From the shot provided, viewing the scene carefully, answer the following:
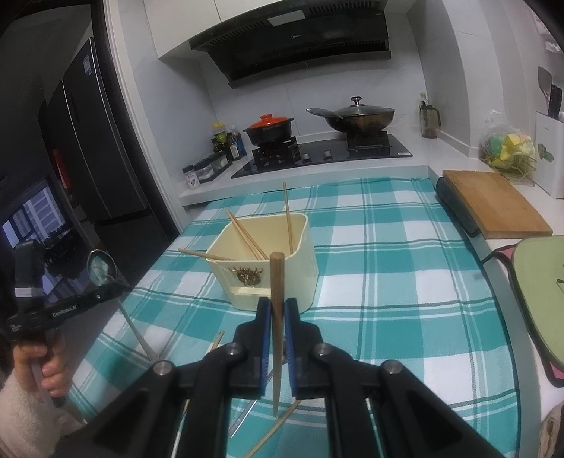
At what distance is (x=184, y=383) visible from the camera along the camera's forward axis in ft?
0.188

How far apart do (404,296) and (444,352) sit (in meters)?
0.125

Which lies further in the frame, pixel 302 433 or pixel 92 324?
pixel 92 324

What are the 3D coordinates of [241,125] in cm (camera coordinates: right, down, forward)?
(-24.4, -63.9, 129.5)

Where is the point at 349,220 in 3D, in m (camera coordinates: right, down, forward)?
(0.173, -0.024, 0.571)

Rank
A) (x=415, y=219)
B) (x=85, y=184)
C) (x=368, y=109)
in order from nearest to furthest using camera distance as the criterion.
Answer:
(x=415, y=219) → (x=368, y=109) → (x=85, y=184)

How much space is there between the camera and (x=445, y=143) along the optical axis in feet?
2.620

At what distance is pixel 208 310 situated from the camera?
16.61 inches

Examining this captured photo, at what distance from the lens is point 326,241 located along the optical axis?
1.721ft

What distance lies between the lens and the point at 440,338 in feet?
0.814

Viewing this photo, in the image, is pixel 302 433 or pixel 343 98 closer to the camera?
pixel 302 433

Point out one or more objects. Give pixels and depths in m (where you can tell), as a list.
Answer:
- table [392,283]: 0.365 m
- holder [302,276]: 0.342 m
- spoon [101,268]

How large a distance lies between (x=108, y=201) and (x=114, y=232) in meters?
0.247

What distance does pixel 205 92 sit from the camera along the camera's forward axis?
1.170 m

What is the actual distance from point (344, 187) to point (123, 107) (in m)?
0.938

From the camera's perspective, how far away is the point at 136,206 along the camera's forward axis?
39.99 inches

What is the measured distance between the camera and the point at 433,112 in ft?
2.717

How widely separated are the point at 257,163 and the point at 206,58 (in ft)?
2.750
